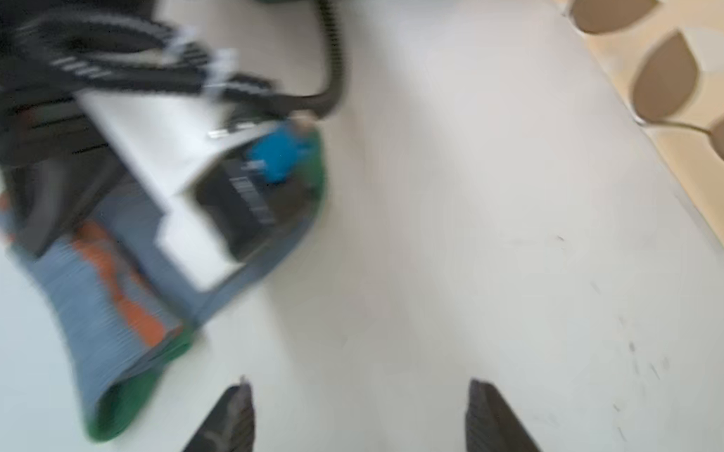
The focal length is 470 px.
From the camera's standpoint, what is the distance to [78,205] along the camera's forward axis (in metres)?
0.206

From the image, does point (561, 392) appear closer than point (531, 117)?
Yes

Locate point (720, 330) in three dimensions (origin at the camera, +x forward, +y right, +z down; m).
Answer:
(0.470, 0.336, 0.087)

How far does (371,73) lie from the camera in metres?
0.390

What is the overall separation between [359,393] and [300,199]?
164mm

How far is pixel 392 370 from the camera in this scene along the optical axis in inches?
12.30

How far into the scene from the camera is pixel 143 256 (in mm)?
261

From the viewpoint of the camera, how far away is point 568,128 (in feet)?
1.581

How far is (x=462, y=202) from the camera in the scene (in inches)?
15.15

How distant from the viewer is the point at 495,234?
0.388 m

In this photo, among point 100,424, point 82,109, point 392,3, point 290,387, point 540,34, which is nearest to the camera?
point 82,109

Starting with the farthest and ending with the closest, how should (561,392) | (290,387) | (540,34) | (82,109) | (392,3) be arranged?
(540,34) → (392,3) → (561,392) → (290,387) → (82,109)

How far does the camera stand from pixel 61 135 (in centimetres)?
16.3

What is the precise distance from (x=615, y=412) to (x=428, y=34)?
1.084 ft

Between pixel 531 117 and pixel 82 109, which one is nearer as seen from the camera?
pixel 82 109

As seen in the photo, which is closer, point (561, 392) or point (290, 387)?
point (290, 387)

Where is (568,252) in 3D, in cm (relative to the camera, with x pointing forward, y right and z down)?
(41.7, 17.6, 1.8)

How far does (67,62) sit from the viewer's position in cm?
14.4

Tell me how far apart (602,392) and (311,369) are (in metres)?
0.230

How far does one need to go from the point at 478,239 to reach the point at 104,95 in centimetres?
28.9

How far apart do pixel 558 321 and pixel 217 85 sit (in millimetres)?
329

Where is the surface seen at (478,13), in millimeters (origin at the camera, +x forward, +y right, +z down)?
(488, 127, -217)

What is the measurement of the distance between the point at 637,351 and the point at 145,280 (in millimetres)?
380
